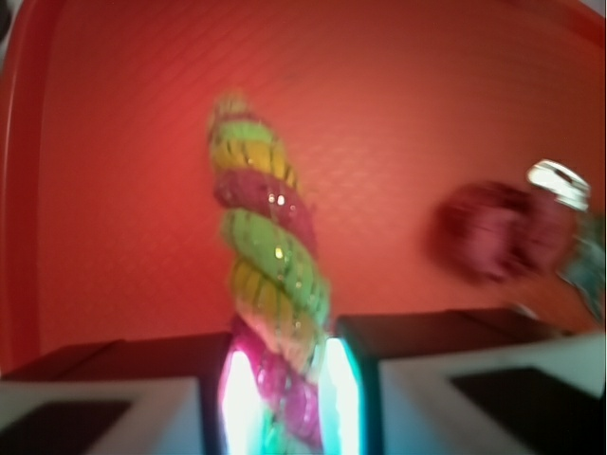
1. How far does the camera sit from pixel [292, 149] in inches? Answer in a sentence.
The camera is 6.0 in from pixel [292, 149].
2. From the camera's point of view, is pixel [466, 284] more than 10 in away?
no
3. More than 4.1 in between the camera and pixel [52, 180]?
yes
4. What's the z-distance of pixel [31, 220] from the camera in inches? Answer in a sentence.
I'd say 6.0 in.
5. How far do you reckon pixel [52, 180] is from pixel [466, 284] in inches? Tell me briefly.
Close to 8.7 in.
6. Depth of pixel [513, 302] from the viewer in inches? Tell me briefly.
Maybe 6.4 in.
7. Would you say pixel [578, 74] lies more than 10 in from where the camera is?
no
